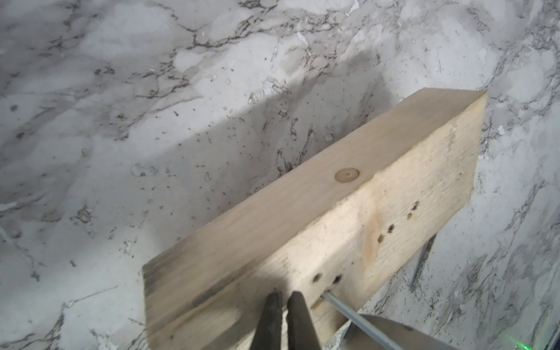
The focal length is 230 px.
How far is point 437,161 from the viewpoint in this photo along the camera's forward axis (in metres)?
0.118

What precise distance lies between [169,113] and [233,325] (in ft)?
0.280

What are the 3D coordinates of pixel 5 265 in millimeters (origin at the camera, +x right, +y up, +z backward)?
(-106, -32, -91)

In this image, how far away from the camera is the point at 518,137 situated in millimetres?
229

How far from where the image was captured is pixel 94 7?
0.298 feet

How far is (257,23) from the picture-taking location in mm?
116

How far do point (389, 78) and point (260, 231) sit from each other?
0.434 feet

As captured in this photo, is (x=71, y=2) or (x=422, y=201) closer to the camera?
(x=71, y=2)

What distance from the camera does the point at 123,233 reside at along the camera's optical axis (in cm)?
10.5

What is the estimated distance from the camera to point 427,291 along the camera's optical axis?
20.0 cm

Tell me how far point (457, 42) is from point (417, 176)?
0.136 m

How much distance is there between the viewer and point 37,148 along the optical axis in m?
0.090

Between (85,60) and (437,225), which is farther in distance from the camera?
(437,225)

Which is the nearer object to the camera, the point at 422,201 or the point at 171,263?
the point at 171,263

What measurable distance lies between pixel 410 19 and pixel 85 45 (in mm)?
184

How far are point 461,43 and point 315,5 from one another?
131mm

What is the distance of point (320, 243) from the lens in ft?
0.293

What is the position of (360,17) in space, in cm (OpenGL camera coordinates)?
(4.8, 8.9, -14.0)

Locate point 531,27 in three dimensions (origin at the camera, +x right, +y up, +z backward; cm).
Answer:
(23.3, 12.9, -21.6)

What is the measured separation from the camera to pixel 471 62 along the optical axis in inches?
7.40

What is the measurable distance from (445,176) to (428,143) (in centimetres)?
2.9
